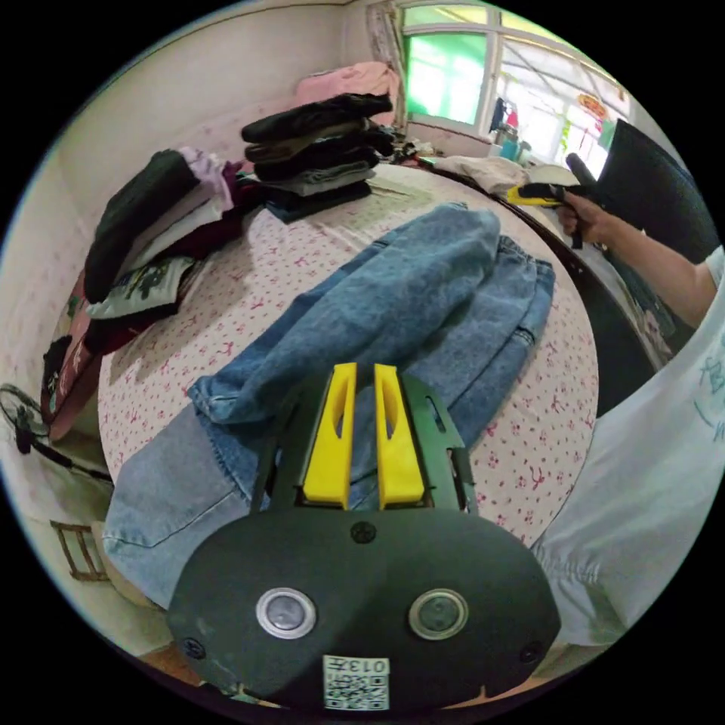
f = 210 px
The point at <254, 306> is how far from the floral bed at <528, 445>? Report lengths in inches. 19.0
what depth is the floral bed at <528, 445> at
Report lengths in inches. 9.1
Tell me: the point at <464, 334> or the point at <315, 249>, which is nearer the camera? point at <464, 334>
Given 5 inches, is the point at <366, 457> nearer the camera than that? no
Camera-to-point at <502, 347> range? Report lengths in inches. 10.0
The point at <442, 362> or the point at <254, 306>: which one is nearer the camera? point at <442, 362>
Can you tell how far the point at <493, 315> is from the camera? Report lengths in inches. 10.9
